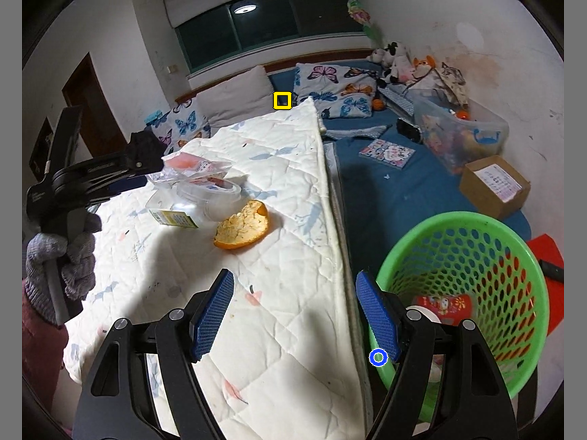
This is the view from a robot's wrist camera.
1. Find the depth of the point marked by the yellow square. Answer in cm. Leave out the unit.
139.7
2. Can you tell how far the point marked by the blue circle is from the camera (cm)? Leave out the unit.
14.6
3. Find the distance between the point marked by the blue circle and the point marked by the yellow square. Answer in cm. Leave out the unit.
161.8
